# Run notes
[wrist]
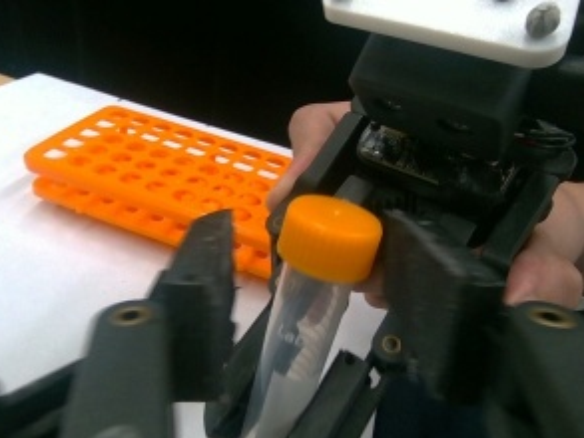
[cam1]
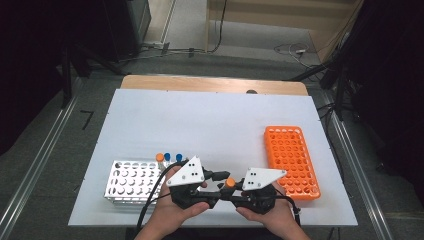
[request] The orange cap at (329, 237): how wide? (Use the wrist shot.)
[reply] 0.8 inches
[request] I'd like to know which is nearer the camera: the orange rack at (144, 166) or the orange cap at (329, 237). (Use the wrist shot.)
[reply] the orange cap
